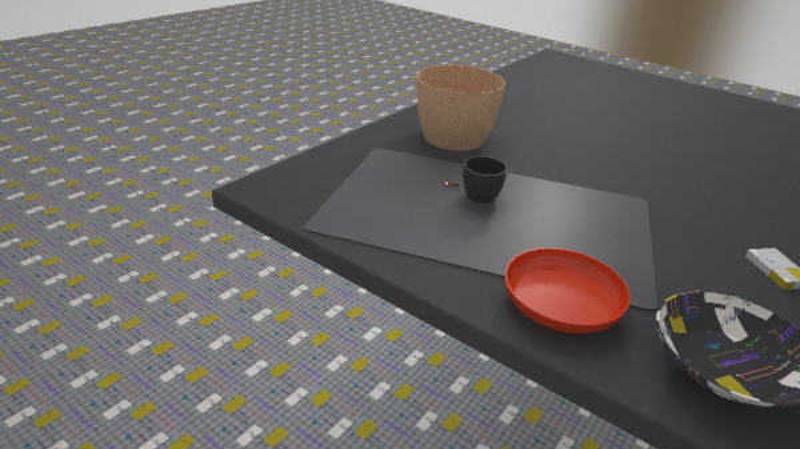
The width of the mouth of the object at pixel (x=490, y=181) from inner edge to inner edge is 5 cm.
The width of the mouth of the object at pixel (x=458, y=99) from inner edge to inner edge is 13 cm.
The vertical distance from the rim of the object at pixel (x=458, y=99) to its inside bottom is 9 cm.
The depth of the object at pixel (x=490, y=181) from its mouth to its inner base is 4 cm.
